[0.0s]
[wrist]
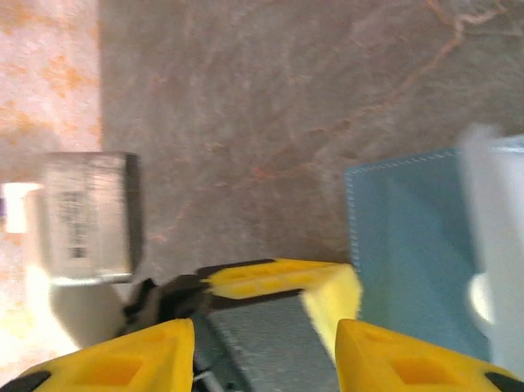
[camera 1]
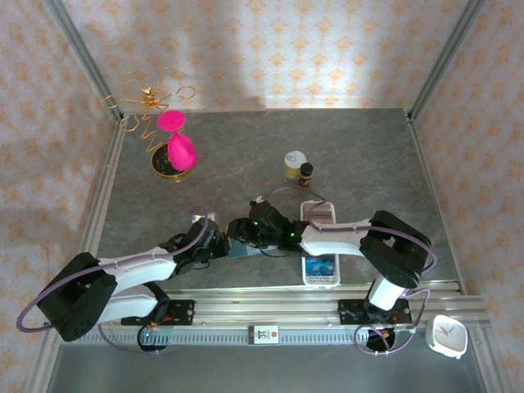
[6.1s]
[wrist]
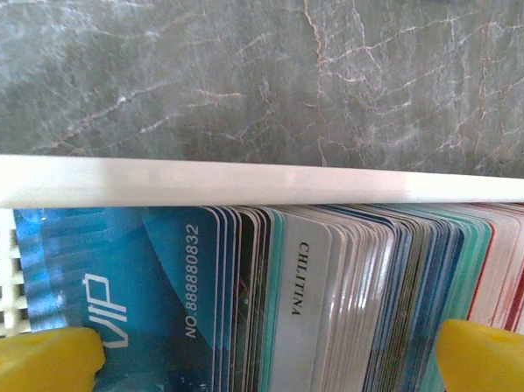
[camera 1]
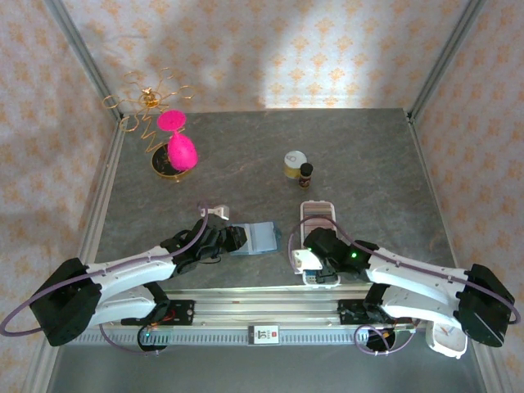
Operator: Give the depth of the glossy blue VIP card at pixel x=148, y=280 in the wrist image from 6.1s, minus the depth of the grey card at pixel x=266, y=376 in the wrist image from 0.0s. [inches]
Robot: -1.9 inches
